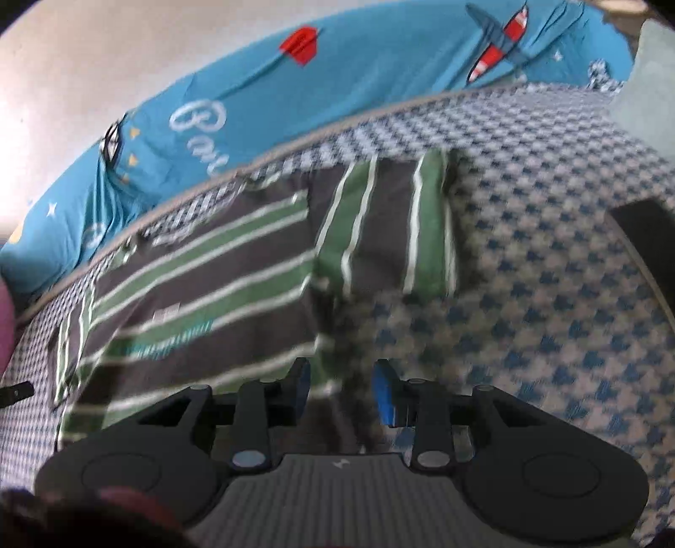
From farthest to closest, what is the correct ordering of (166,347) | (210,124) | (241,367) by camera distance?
(210,124) → (166,347) → (241,367)

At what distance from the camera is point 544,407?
5.41 inches

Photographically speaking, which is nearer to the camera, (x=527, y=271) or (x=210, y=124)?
(x=527, y=271)

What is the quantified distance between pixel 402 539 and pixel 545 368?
0.16 m

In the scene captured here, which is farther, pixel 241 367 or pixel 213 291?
pixel 213 291

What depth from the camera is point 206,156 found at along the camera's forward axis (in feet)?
1.30

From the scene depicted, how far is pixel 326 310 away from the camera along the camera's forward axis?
0.707 ft

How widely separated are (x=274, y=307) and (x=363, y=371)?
90 mm

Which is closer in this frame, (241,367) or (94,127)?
(241,367)

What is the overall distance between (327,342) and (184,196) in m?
0.35

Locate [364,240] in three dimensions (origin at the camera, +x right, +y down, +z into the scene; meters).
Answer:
(0.020, -0.041, 0.244)

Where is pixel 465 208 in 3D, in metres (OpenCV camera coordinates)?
(0.102, -0.068, 0.235)

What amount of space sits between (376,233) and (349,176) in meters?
0.09

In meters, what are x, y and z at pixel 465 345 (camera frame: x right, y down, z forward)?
(0.075, 0.031, 0.175)

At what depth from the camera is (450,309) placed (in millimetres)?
192

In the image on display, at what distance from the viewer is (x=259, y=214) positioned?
0.31 m

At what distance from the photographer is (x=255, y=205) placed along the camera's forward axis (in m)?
0.32

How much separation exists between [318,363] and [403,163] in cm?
21.1

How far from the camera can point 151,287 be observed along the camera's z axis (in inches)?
12.24

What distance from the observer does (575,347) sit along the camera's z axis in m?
0.15

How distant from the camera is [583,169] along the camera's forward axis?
0.22 metres

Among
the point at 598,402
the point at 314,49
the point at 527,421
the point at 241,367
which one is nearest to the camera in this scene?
the point at 527,421

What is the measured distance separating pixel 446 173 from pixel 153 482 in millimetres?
291
